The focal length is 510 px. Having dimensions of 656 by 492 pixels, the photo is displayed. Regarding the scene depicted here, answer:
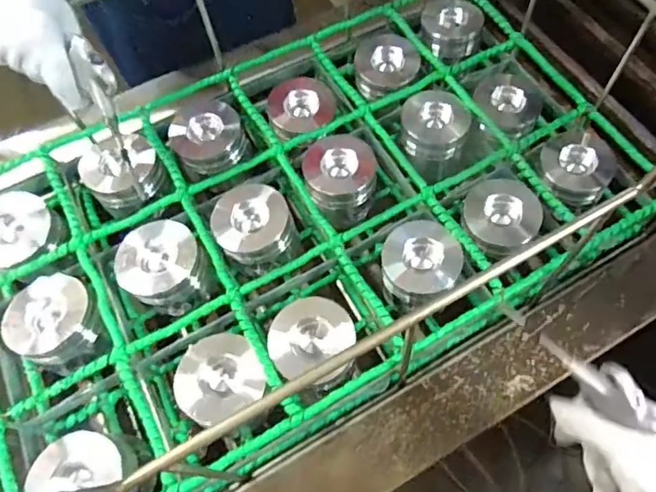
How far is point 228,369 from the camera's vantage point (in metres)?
0.557

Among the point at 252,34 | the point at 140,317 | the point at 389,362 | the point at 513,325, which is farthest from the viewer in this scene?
the point at 252,34

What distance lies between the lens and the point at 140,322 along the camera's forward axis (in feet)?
2.202

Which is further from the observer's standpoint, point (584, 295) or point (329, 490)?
point (584, 295)

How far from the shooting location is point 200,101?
75.8cm

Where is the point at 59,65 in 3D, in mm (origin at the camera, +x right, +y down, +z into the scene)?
(-258, -175, 518)

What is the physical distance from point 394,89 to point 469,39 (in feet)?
0.493

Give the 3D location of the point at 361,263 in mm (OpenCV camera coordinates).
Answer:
(48, 24, 682)

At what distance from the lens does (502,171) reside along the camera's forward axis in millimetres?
683

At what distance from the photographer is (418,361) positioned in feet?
1.990

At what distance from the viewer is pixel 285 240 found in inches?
25.43

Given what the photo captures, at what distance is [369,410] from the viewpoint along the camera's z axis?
1.897 ft

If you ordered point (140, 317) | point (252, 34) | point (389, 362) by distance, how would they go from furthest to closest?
point (252, 34), point (140, 317), point (389, 362)

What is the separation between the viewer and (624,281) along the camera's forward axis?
2.010 feet

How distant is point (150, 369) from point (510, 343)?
0.438m

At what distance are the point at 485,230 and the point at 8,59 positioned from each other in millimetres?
530

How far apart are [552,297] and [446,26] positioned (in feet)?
1.448

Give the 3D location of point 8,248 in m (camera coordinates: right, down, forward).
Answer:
(-0.401, 0.003, 0.686)

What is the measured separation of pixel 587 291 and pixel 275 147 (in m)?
0.435

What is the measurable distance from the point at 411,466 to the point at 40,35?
57.4 centimetres

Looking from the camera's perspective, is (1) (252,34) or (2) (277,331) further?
(1) (252,34)

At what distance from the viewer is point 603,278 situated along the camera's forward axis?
0.616 meters

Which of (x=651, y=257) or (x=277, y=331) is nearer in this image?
(x=277, y=331)
